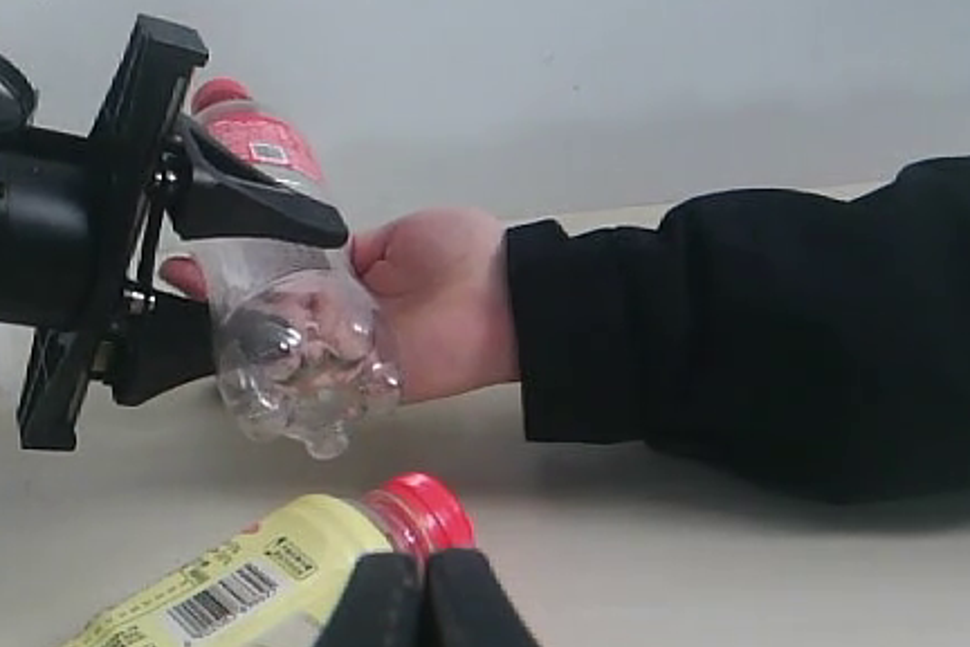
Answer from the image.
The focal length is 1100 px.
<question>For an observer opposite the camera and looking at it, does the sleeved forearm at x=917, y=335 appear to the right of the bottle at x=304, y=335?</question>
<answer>no</answer>
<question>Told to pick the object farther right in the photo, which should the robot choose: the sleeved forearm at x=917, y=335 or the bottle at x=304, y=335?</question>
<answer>the sleeved forearm</answer>
